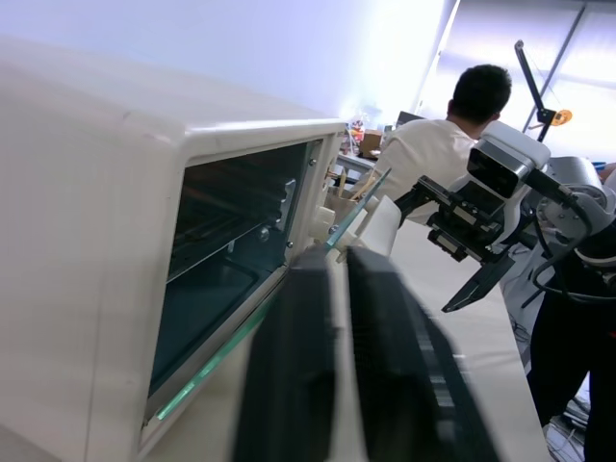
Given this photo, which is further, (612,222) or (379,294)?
(612,222)

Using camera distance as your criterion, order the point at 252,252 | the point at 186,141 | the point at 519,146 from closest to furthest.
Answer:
the point at 186,141 < the point at 519,146 < the point at 252,252

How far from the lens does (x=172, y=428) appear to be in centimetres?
22.5

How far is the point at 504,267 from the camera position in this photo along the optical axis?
315 mm

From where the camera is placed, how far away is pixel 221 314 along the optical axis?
12.18 inches

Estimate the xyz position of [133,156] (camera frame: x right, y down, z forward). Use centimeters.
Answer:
(-5.9, -2.6, 12.7)

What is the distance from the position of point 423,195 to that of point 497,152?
94mm

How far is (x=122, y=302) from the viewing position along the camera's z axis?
144 mm

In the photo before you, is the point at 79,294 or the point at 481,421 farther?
the point at 79,294

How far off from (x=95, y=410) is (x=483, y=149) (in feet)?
0.94

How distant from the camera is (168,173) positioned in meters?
0.13

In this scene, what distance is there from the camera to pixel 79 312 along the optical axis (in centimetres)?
15.2

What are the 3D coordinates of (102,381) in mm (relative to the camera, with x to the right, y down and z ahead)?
(-87, 63, 159)

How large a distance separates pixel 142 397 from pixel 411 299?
0.451 ft

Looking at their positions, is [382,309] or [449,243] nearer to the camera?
[382,309]

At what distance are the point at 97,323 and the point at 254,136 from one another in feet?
0.36

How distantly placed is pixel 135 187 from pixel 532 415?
1.270 feet

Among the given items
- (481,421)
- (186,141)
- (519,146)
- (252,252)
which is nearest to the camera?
(481,421)

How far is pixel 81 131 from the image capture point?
0.13m

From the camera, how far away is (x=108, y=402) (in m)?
0.16

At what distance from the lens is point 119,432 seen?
0.546 feet

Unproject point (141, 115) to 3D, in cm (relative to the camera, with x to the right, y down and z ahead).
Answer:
(-5.7, -4.0, 12.9)

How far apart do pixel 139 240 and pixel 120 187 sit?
0.064 feet
